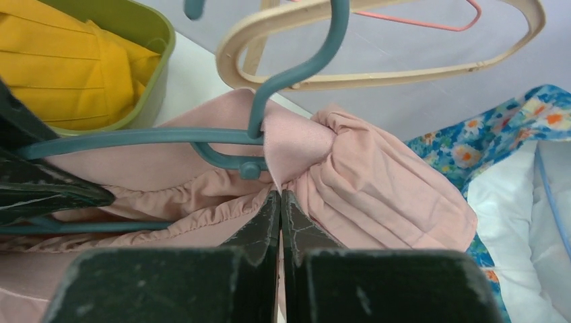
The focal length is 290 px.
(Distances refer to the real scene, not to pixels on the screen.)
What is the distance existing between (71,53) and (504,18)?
0.638m

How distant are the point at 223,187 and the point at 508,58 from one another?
52.7 centimetres

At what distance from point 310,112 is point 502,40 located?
0.400m

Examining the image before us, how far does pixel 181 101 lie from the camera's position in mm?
628

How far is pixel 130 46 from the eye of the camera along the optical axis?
20.09 inches

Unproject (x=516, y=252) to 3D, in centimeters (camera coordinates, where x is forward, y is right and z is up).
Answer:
(34.6, 27.8, -10.7)

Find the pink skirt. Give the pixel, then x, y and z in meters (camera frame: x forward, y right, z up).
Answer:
[363, 182], at (0.155, 0.043, -0.010)

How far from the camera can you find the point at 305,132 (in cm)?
15.8

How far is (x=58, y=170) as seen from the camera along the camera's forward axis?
0.154 metres

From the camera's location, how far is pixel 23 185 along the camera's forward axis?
0.476 ft

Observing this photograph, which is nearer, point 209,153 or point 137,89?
point 209,153

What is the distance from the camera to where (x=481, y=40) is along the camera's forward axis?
469mm

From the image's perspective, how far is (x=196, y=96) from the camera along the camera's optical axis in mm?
646

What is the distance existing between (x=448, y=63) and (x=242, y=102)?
486mm

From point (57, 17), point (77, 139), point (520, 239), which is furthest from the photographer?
point (57, 17)

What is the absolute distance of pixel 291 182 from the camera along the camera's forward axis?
17.6cm

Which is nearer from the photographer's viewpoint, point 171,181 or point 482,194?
point 171,181

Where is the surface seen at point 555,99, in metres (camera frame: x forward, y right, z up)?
(0.301, 0.283, 0.065)
